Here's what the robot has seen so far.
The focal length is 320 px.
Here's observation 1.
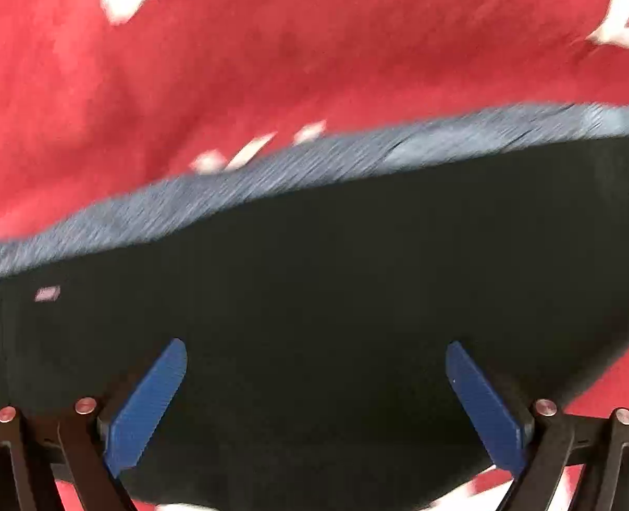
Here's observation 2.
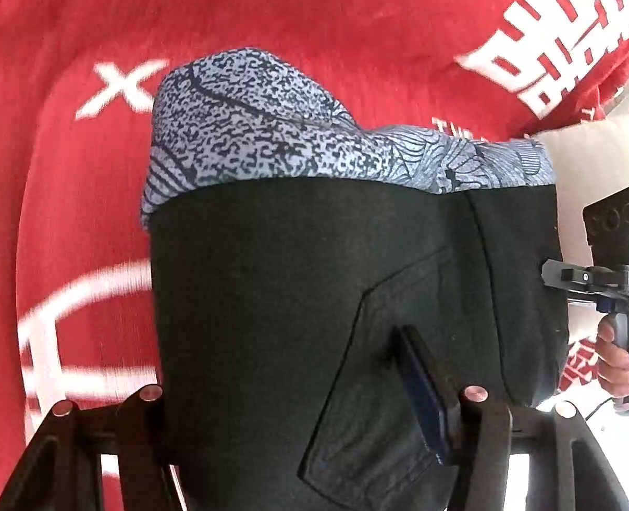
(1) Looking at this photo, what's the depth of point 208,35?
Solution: 20.2 cm
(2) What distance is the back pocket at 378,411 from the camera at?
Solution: 9.3 cm
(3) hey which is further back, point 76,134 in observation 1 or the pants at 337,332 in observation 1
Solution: point 76,134 in observation 1
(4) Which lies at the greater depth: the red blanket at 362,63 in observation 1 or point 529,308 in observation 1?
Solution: the red blanket at 362,63 in observation 1
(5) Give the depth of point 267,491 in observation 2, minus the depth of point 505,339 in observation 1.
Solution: -3.9 cm
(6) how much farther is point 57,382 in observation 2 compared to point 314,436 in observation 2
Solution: 5.9 cm
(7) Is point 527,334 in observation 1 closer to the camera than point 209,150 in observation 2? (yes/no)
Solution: no
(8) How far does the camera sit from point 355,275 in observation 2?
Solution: 8.7 cm
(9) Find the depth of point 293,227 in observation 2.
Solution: 7.7 cm
